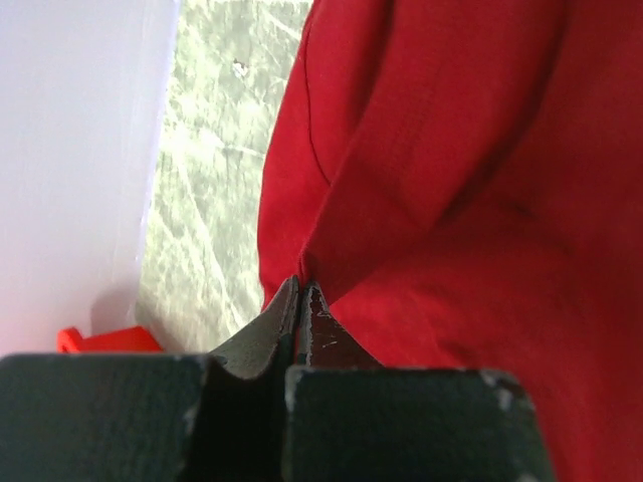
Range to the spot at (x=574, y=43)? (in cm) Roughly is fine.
14
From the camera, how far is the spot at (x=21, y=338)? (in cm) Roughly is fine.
37
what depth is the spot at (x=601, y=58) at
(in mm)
141
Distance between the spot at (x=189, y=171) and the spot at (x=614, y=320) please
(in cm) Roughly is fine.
30
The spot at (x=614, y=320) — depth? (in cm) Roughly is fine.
15
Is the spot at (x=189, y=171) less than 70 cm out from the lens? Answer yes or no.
yes
